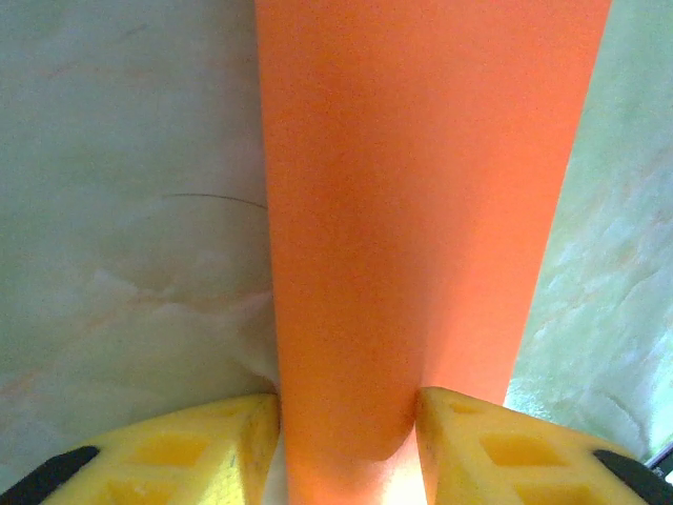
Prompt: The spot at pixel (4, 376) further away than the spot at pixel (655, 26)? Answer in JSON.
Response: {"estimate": false}

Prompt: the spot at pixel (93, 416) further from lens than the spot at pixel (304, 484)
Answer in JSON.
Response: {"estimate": false}

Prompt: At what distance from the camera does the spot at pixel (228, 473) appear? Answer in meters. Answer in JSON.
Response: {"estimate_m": 0.064}

